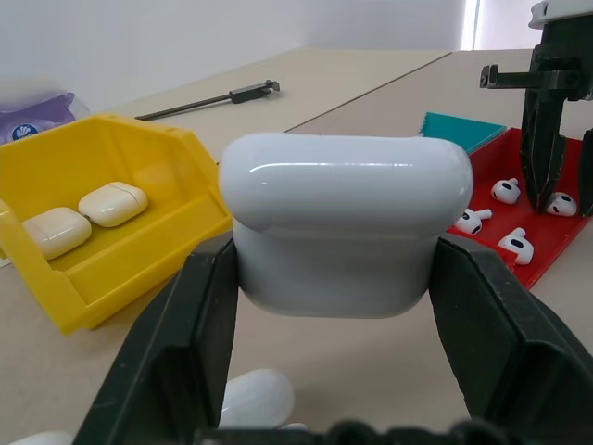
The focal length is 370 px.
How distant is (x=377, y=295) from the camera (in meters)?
0.089

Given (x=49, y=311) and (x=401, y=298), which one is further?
(x=49, y=311)

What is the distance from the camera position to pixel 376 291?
88mm

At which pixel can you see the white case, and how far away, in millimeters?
[344, 222], 73 millimeters

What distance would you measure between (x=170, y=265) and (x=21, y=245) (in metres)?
0.070

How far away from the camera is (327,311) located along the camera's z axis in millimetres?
92

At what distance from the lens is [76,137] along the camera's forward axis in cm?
29.0

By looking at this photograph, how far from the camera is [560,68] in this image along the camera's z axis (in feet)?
0.670

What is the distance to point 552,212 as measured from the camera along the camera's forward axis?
225mm

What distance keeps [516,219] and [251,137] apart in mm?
211

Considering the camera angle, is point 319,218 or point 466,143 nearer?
point 319,218

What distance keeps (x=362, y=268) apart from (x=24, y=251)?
17.0 cm

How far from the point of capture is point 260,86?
549 mm

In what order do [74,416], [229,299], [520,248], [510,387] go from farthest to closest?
[520,248] → [74,416] → [229,299] → [510,387]

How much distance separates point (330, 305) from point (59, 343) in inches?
6.68

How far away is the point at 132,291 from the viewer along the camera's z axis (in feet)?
0.639

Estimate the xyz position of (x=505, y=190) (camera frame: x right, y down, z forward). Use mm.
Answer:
(137, -23, 237)

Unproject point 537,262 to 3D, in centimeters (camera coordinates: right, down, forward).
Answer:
(13.1, 2.1, 19.5)
